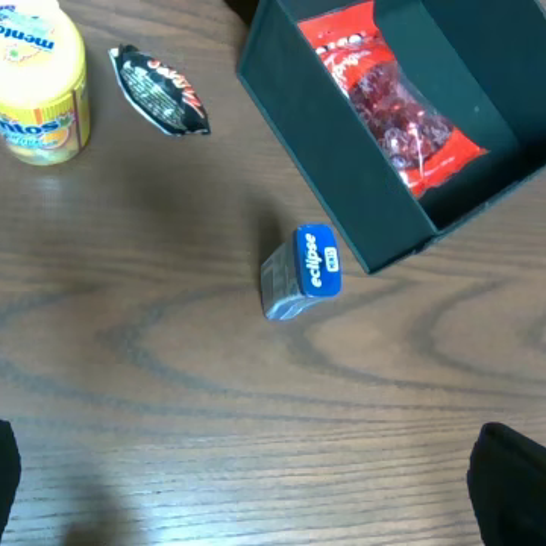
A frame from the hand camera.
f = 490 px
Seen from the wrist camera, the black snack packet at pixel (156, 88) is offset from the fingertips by 5.6 centimeters left.
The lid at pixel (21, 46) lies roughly 22.2 centimeters from the fingertips.
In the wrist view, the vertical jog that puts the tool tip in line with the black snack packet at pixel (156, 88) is 3.9 centimeters up.
